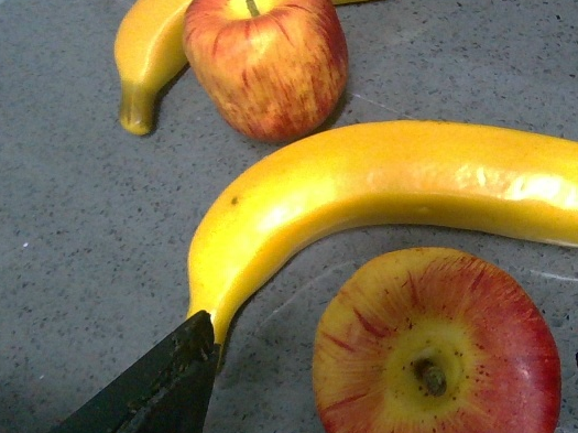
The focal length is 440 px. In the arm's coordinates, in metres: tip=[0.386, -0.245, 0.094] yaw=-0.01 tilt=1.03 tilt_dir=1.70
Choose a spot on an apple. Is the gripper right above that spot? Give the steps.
Apple: at (438, 379)
Spot straight below the gripper: (392, 327)
Gap right in the image ≈ 0.010 m
Gap up in the image ≈ -0.012 m
Image right, in the arm's axes = (cos(yaw), sin(yaw)) = (cos(-0.01), sin(-0.01)) = (1.000, -0.010)
Image up, in the arm's axes = (-sin(yaw), cos(yaw)) = (0.010, 1.000)
Move = gap right * image right + gap up * image up = 0.010 * (1.000, -0.010) + (-0.012) * (0.010, 1.000) = (0.010, -0.012) m
Goal = tip + move = (0.386, -0.245) + (0.010, -0.012) = (0.396, -0.257) m
Distance to move = sqrt(0.010^2 + (-0.012)^2) = 0.016 m
Lined up (within 0.02 m)? 0.016 < 0.02, so yes
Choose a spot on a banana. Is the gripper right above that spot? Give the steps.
Banana: at (511, 183)
Spot straight below the gripper: (392, 327)
Gap right in the image ≈ 0.039 m
Gap up in the image ≈ 0.054 m
Image right, in the arm's axes = (cos(yaw), sin(yaw)) = (cos(-0.01), sin(-0.01)) = (1.000, -0.010)
Image up, in the arm's axes = (-sin(yaw), cos(yaw)) = (0.010, 1.000)
Move = gap right * image right + gap up * image up = 0.039 * (1.000, -0.010) + 0.054 * (0.010, 1.000) = (0.040, 0.054) m
Goal = tip + move = (0.386, -0.245) + (0.040, 0.054) = (0.426, -0.191) m
Distance to move = sqrt(0.040^2 + 0.054^2) = 0.067 m
Lined up (within 0.02 m)? 0.067 >= 0.02, so no
